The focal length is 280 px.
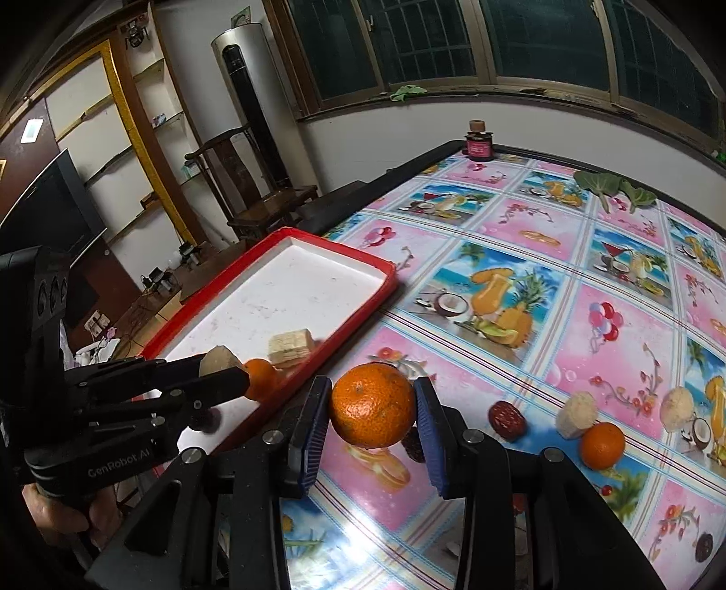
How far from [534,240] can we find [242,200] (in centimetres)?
164.5

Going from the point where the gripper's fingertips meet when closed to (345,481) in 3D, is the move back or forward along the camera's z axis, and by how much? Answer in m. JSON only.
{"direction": "forward", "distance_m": 0.038}

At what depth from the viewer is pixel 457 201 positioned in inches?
15.46

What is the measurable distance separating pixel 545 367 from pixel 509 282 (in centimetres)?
10.1

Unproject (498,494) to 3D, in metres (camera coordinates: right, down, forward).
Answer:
(0.030, 0.042, 0.049)

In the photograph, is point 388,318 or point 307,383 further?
point 388,318

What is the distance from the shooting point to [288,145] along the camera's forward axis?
1.64m

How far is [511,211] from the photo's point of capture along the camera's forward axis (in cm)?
34.3

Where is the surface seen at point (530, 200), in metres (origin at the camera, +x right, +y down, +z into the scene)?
(0.246, -0.172, 0.355)

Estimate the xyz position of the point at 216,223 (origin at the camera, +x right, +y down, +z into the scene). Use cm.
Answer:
(-114.9, -66.6, 178.0)

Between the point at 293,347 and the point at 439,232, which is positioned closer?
the point at 293,347

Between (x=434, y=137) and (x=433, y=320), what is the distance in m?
1.41

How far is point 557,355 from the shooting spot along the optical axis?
189 millimetres

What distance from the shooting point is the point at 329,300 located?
29.1 cm

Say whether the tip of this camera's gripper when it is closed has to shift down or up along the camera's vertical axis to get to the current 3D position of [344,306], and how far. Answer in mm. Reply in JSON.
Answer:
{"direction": "up", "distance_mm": 43}

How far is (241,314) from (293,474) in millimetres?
280

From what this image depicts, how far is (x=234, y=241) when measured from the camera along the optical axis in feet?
6.37

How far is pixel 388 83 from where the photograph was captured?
125.1cm

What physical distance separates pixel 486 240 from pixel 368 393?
0.909ft

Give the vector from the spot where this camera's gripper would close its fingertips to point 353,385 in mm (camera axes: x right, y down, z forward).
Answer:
(-8, -8, -25)

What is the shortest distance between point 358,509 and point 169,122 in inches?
86.13

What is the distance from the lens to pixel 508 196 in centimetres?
37.4

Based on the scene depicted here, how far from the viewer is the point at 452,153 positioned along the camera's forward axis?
56.7 centimetres

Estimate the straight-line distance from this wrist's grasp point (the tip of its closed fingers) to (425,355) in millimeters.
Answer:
106

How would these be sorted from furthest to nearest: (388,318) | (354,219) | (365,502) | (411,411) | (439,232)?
(354,219) → (439,232) → (388,318) → (365,502) → (411,411)

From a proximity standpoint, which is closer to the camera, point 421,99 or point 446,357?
point 446,357

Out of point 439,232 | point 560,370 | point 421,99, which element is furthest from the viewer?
point 421,99
